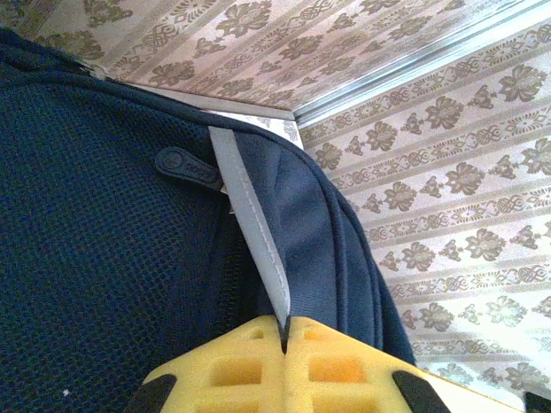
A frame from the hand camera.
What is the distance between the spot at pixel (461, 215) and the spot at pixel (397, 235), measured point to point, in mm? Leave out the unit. 139
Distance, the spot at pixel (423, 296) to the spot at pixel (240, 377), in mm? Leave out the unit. 798
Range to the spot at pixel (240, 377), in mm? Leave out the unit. 72
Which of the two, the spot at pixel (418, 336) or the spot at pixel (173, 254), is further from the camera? spot at pixel (418, 336)
